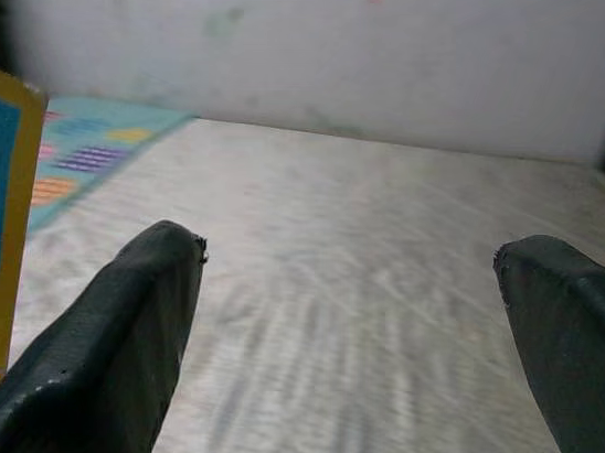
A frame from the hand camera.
> Let me know the depth of the point at (407, 442).
(a) 0.806 m
(b) 1.258 m
(c) 0.517 m
(c) 0.517 m
> Would the point at (471, 414) be farther from the viewpoint than the point at (530, 265)?
(a) No
(b) Yes
(b) Yes
> Tell me how far into the scene the point at (53, 234) sits, measured from the camera.
(a) 0.841 m
(b) 1.218 m
(a) 0.841 m
> Which is closer: the point at (227, 206), the point at (534, 283)?
(a) the point at (534, 283)
(b) the point at (227, 206)
(a) the point at (534, 283)
> Report the depth value at the point at (256, 319).
(a) 0.673 m
(b) 1.364 m
(c) 0.332 m
(a) 0.673 m
> So how far is the point at (407, 442) from the point at (227, 206)?
(a) 1.176 m
(b) 0.150 m
(c) 0.592 m
(d) 0.298 m
(c) 0.592 m
